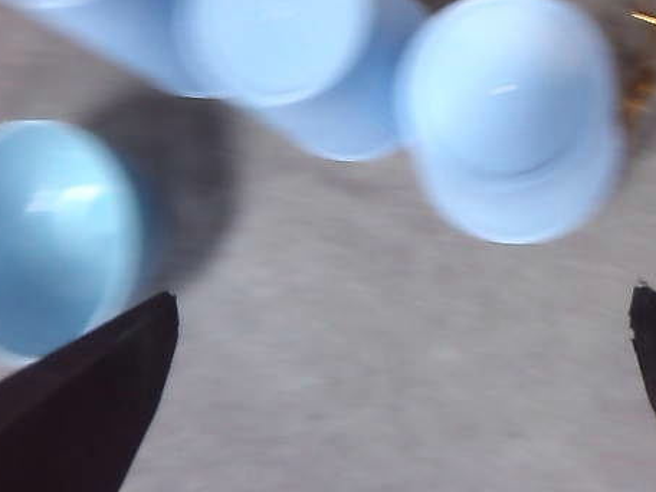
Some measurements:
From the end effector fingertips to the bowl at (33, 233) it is 333 mm.
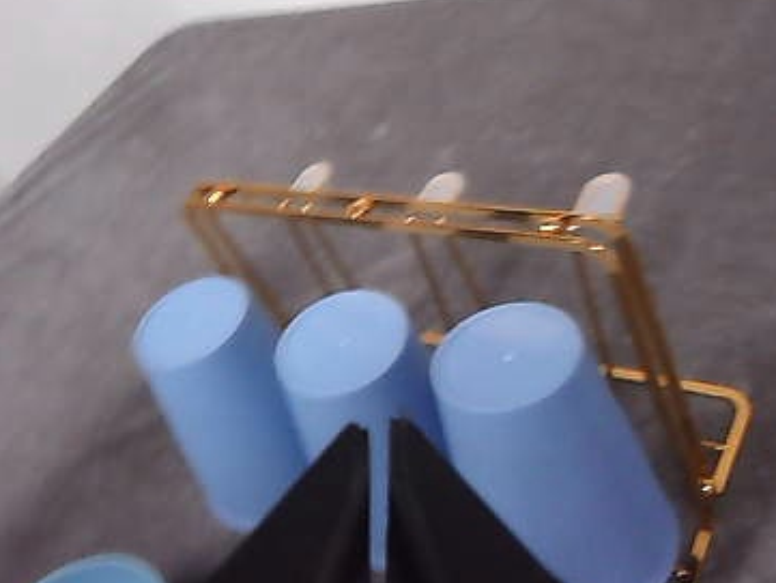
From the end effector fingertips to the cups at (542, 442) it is 221 mm.
